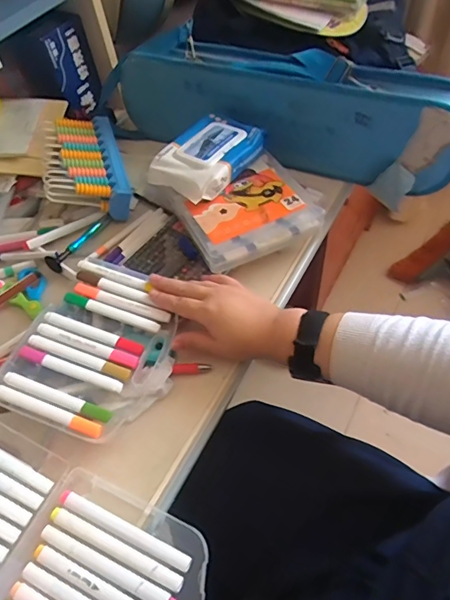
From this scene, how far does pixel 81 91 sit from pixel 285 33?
1.194ft

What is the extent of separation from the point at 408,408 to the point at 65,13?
2.475 ft

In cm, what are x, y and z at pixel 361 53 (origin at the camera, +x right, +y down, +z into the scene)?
(22.0, -39.6, 72.3)

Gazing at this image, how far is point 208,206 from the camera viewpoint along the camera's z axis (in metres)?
0.580

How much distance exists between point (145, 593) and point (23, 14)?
0.725 meters

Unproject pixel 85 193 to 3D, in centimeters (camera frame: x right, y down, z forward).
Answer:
(-19.2, -14.6, 62.0)

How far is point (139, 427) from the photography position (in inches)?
18.74

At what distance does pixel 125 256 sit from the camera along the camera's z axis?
61.0 cm

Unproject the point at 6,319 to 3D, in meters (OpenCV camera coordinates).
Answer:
(-0.277, 0.025, 0.571)

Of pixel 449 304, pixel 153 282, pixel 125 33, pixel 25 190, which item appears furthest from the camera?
pixel 449 304

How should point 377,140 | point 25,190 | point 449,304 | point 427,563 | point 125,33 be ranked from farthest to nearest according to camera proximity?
point 449,304
point 125,33
point 25,190
point 377,140
point 427,563

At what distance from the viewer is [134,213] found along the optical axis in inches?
26.34

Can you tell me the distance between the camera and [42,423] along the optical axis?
1.485 feet

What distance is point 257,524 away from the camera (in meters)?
0.439

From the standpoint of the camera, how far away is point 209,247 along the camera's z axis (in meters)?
0.545

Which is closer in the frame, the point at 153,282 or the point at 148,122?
the point at 153,282

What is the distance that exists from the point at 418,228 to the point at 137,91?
98.8 cm

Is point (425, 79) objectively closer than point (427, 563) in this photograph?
No

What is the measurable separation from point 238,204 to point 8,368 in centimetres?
33.3

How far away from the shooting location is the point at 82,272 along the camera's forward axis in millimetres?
548

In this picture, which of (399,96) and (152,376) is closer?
(152,376)

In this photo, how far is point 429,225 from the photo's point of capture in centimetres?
138.2

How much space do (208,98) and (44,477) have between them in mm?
536
